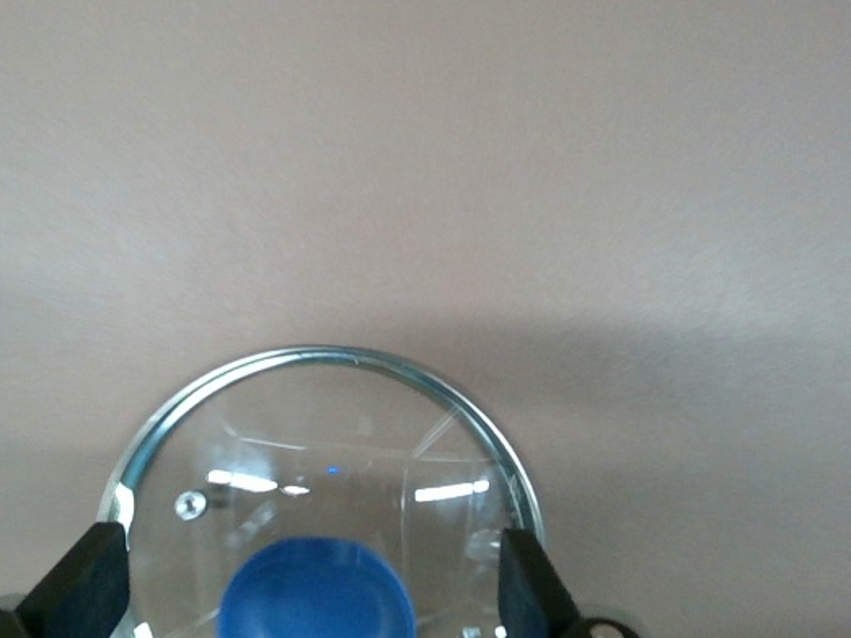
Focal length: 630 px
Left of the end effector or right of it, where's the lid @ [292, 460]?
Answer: Left.
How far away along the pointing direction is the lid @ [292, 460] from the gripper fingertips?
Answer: Roughly 8.4 cm.
